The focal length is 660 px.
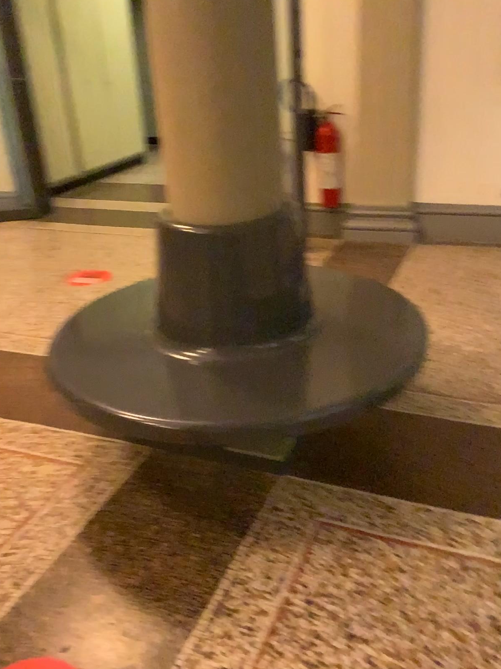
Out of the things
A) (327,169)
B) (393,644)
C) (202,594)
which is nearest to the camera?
(393,644)

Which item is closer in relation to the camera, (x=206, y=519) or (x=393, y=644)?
(x=393, y=644)

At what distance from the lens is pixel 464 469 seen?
2292 millimetres

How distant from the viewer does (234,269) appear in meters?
2.08

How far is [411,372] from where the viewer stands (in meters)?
2.08

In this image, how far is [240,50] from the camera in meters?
1.88

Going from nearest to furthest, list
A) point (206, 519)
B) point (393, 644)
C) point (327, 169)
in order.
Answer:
point (393, 644) < point (206, 519) < point (327, 169)

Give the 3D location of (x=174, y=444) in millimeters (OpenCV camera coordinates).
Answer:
(-216, 313, 1886)

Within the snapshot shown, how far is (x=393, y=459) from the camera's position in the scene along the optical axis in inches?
92.7

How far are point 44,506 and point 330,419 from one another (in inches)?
41.2

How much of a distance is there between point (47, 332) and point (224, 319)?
70.2 inches

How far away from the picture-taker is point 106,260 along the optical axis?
182 inches

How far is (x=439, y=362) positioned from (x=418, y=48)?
2266 millimetres

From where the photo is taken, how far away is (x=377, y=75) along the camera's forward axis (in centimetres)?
435

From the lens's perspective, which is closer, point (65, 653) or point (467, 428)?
point (65, 653)

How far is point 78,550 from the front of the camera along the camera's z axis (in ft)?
6.67

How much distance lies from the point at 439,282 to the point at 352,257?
26.9 inches

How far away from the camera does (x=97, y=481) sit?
2.35m

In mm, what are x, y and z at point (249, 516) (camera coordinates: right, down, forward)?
(-3, 585, 2139)

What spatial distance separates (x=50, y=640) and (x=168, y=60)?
1674 millimetres

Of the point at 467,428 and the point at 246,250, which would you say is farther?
the point at 467,428

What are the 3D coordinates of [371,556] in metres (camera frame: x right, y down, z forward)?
(0.35, 0.65, 1.95)

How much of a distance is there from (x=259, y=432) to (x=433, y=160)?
10.5ft
